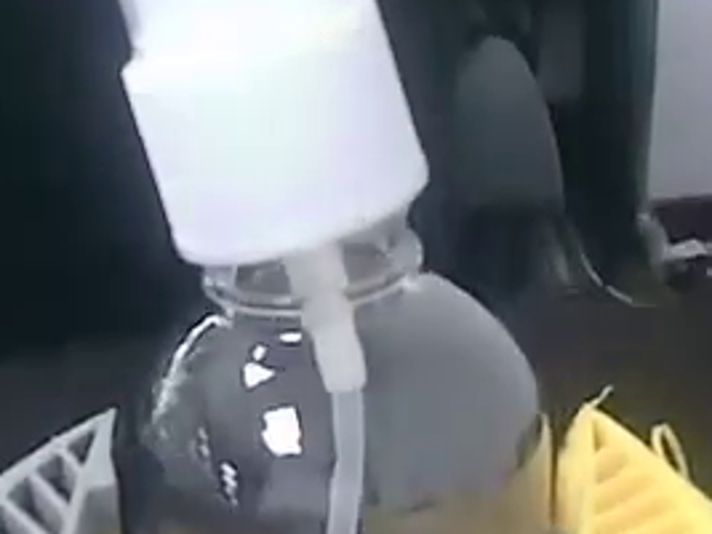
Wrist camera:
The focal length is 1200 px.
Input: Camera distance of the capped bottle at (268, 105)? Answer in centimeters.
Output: 10
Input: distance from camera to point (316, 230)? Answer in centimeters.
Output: 11
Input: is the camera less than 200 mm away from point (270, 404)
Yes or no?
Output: yes
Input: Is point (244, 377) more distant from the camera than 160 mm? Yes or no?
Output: no
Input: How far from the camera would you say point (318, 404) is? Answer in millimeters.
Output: 109
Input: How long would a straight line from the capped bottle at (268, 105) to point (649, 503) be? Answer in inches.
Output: 2
